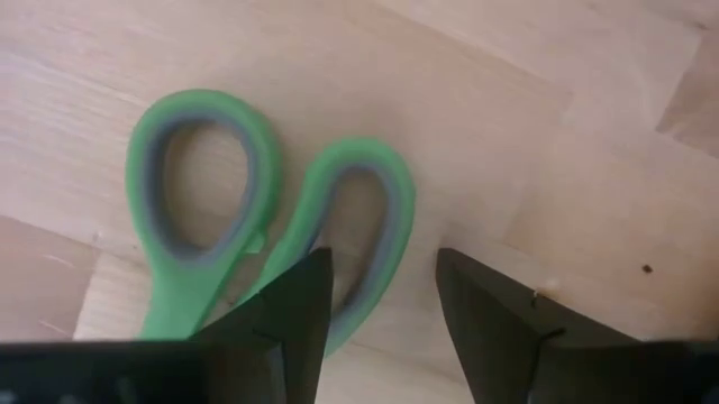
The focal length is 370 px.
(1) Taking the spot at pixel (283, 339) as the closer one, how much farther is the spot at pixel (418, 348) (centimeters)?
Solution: 5.6 cm.
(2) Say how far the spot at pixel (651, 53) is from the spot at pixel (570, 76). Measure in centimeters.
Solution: 2.2 cm.
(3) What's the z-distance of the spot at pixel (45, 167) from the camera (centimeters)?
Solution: 10.1 cm.
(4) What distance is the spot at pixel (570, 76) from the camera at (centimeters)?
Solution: 9.6 cm.
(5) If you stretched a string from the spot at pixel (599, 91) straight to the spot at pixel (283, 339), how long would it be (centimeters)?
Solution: 10.1 cm.
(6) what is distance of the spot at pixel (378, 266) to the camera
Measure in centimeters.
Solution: 9.9 cm.
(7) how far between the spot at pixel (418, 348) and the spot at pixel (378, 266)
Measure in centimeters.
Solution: 3.2 cm.
